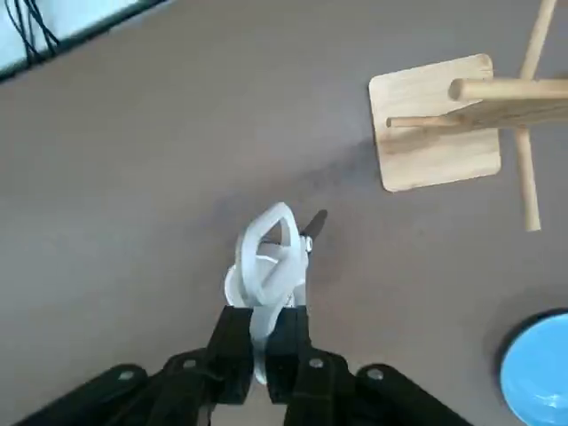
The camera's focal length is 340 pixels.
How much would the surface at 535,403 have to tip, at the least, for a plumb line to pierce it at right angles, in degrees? ~18°
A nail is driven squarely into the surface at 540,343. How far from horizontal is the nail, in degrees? ~82°
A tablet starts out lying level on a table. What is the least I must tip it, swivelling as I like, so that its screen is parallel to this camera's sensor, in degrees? ~12°
